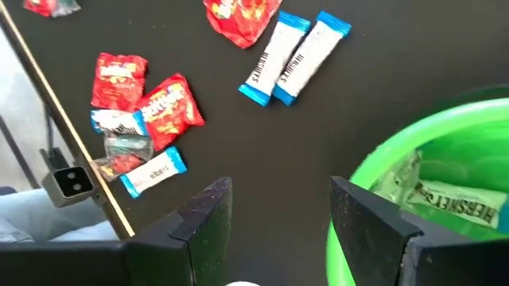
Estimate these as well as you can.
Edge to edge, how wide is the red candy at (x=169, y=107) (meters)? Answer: 0.066
